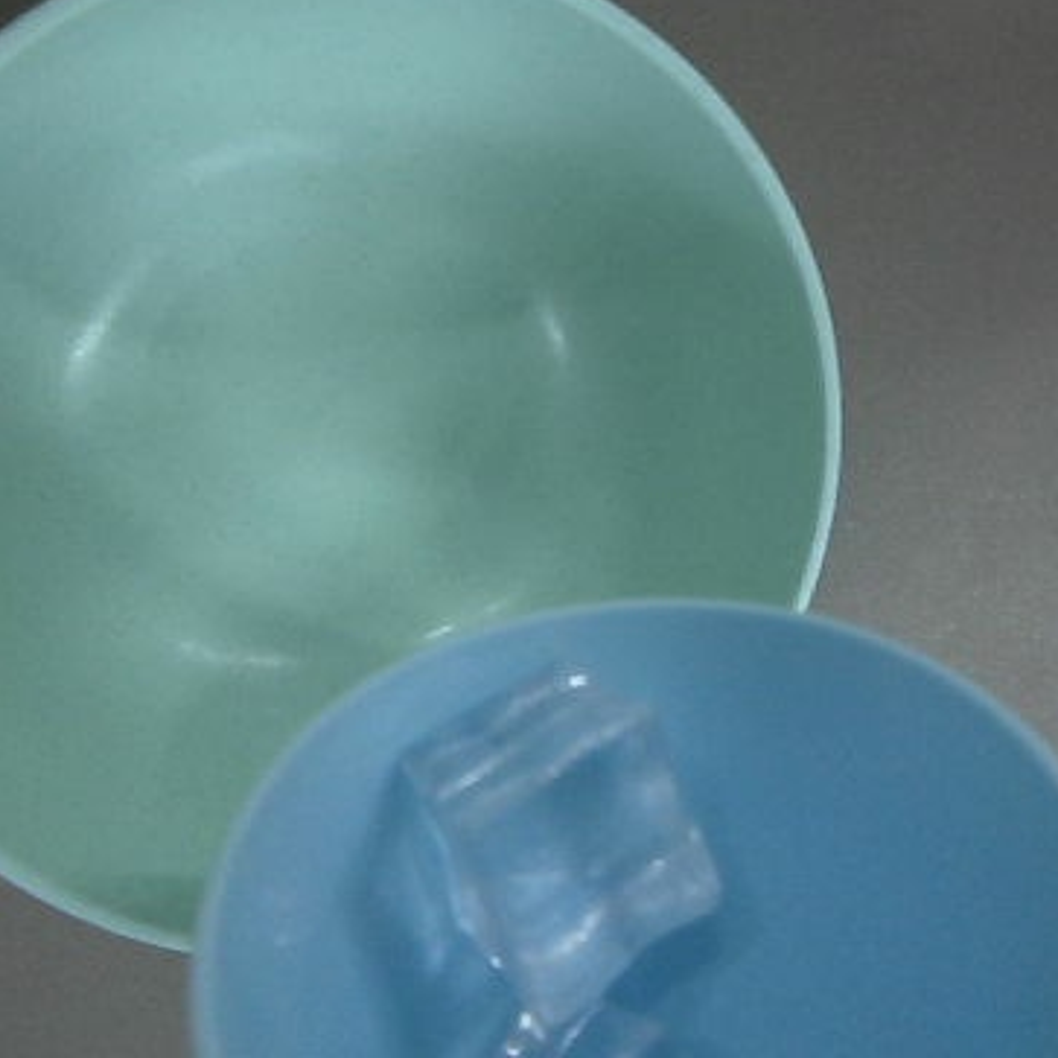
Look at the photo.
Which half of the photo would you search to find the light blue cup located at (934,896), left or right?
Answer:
right
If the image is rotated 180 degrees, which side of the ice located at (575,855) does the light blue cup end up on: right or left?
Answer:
left
